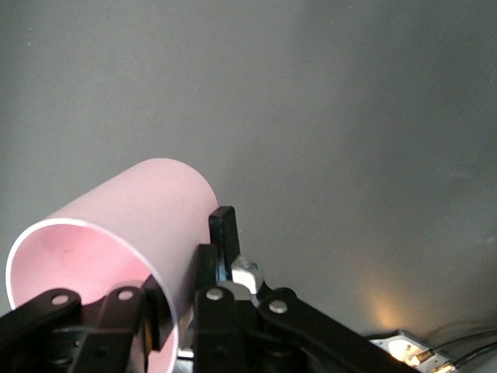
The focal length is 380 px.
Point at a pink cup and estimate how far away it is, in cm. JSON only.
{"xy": [139, 225], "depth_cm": 13.6}
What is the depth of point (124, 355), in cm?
8.6
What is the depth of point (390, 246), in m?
0.626
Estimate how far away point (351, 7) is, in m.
0.458
